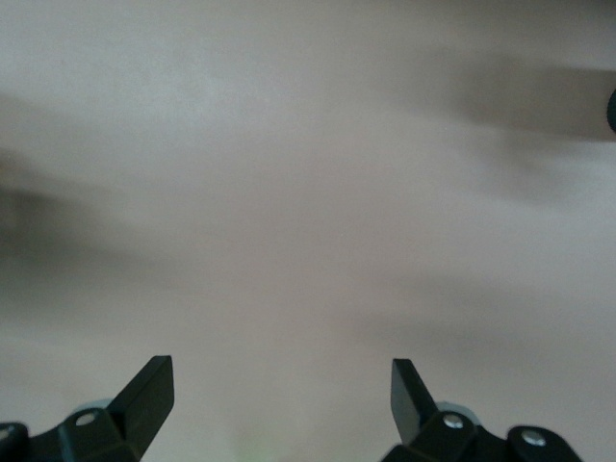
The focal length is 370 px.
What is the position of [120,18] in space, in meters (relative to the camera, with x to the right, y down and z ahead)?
(-0.277, -0.313, 0.539)

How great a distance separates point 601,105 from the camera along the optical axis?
0.527m

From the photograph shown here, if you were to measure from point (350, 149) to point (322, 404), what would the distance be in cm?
43.0

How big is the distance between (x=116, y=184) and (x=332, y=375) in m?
0.470

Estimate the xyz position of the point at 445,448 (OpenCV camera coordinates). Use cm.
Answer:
(3.5, 5.5, 9.5)

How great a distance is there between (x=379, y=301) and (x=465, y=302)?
0.136 metres

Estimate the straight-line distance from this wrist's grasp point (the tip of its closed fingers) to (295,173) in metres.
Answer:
0.431

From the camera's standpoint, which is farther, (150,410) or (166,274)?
(166,274)

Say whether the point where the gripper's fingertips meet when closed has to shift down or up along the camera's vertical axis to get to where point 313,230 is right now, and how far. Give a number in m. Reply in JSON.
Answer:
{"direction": "up", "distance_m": 0.063}

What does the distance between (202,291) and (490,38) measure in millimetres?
575

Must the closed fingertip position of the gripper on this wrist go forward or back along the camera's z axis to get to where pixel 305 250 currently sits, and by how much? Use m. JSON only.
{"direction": "forward", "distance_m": 0.426}

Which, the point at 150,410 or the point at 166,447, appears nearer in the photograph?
the point at 150,410

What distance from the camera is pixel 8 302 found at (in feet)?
2.079

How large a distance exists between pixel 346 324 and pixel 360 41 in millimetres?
431

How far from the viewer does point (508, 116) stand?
1.760 ft

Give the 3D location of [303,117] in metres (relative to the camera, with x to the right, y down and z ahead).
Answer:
(-0.010, -0.170, 0.552)

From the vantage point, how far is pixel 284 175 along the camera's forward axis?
0.570 m

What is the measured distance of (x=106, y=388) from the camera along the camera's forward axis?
0.655 meters

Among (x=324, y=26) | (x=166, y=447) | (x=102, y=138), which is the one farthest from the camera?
(x=166, y=447)

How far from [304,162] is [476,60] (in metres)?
0.285

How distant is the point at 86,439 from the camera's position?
0.329 ft

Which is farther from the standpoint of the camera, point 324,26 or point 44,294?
point 44,294

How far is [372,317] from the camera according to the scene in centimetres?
60.4

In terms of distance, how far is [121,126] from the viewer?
56.8 cm

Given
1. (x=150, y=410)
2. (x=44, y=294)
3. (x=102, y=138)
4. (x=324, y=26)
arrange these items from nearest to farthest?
(x=150, y=410) → (x=324, y=26) → (x=102, y=138) → (x=44, y=294)

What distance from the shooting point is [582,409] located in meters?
0.614

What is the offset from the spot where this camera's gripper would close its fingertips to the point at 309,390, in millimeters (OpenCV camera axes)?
(9, 210, 471)
